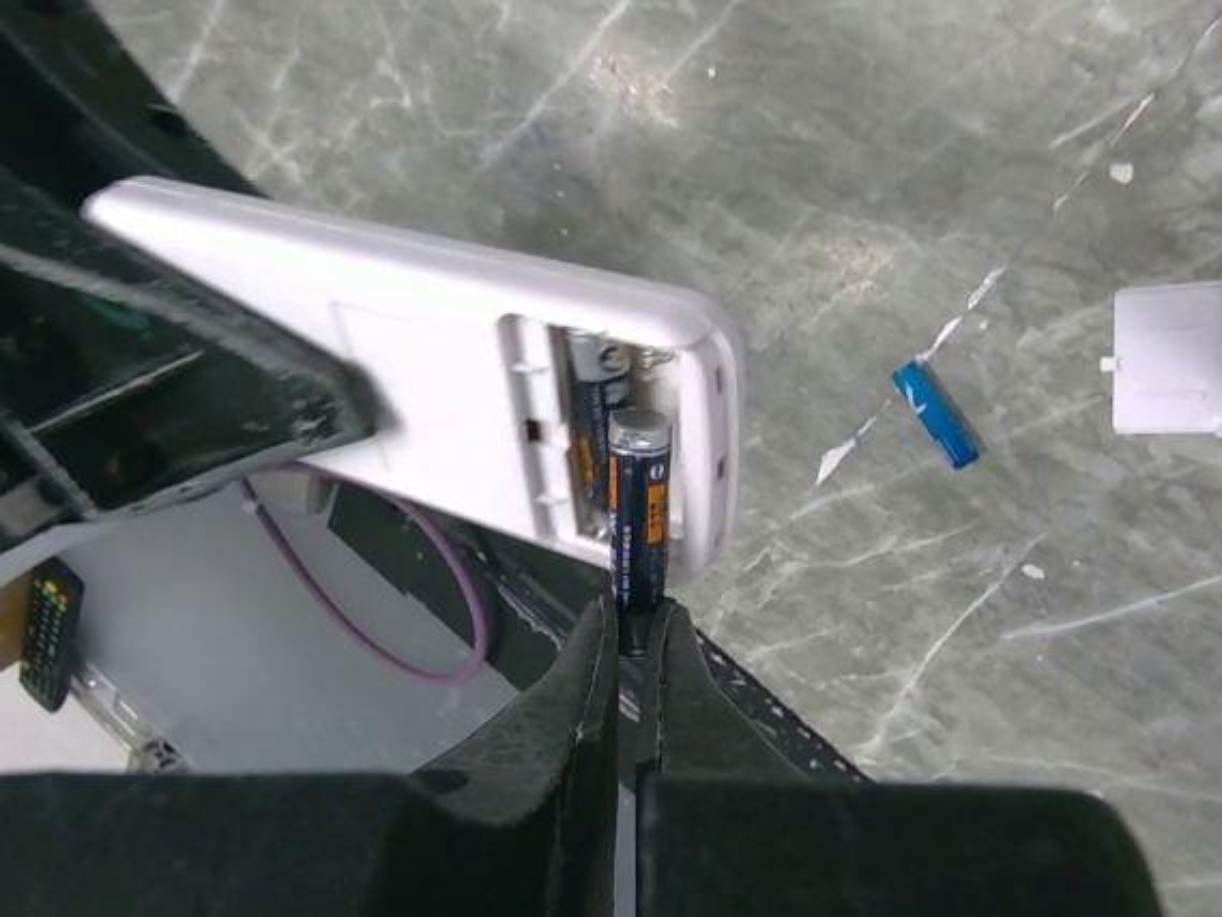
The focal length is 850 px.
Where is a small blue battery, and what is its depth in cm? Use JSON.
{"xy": [913, 381], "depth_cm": 30.6}
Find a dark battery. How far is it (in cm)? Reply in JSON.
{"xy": [641, 434], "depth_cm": 12.3}
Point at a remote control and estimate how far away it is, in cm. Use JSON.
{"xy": [54, 602], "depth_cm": 68.8}
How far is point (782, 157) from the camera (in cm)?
30.4
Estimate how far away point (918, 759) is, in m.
0.381
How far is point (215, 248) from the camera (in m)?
0.145
